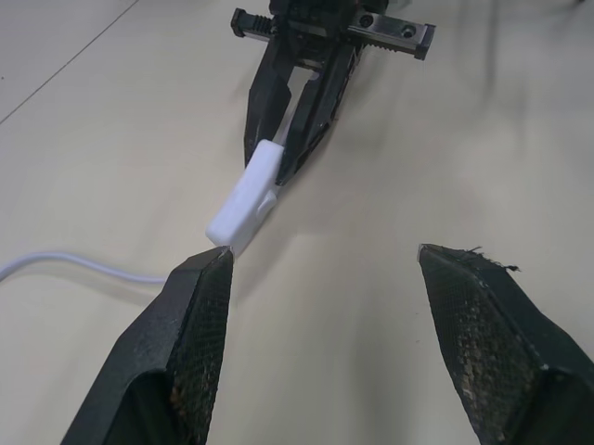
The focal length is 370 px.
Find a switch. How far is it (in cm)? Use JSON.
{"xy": [246, 197], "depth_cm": 17.6}
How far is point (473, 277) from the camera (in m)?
0.075
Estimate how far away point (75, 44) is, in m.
0.307
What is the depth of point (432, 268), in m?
0.096
